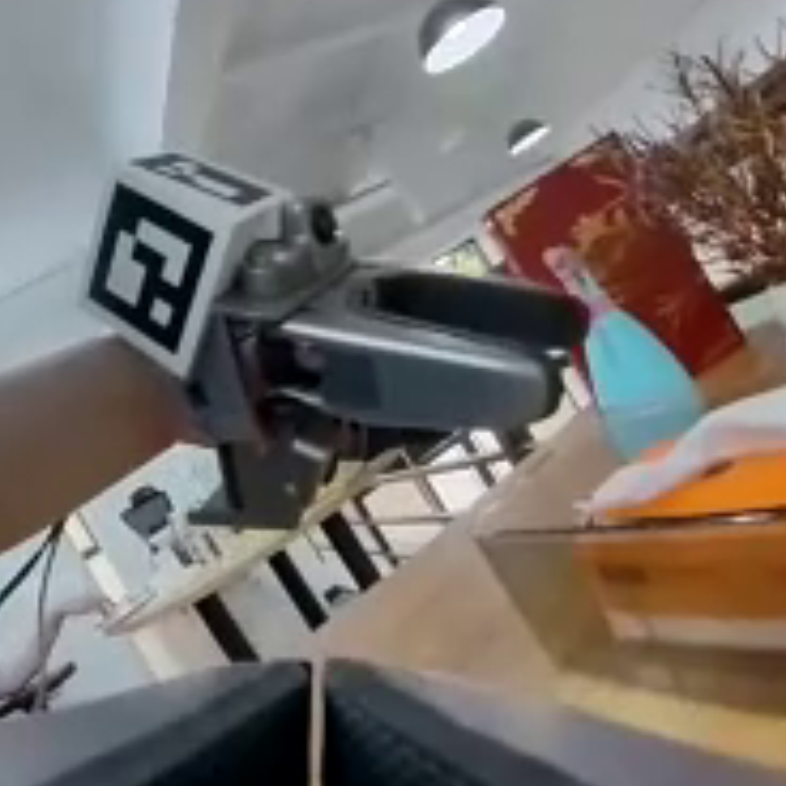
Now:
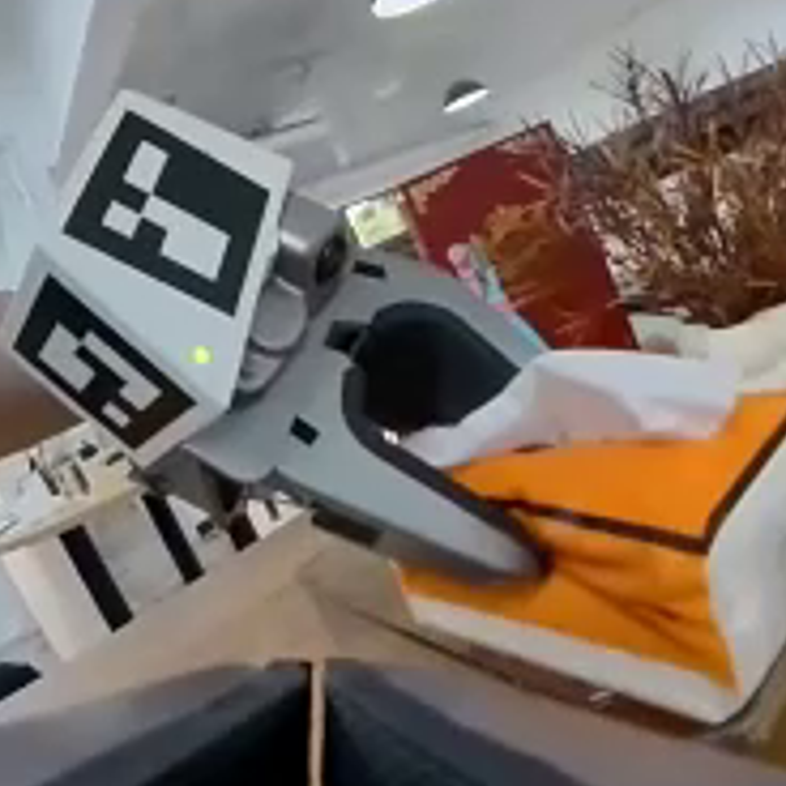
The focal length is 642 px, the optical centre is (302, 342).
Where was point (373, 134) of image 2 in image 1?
[446, 188]
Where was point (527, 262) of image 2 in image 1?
[618, 263]
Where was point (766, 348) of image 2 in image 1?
out of view
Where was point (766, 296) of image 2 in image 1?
out of view
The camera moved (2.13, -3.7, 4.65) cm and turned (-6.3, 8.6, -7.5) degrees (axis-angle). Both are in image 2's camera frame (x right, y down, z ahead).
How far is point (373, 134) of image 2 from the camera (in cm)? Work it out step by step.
Match in image 1: (446, 188)
Lens distortion: small
With the camera's turn undone = (446, 188) rotated by (6.3, -8.6, 7.5) degrees = (374, 130)
Parallax in y = 130 − 134 = -4 px, too small to triangulate
Depth ≈ 647.4 cm
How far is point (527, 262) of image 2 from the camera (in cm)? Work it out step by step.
Match in image 1: (618, 263)
Lens distortion: too large to triangulate
Depth ≈ 63.9 cm
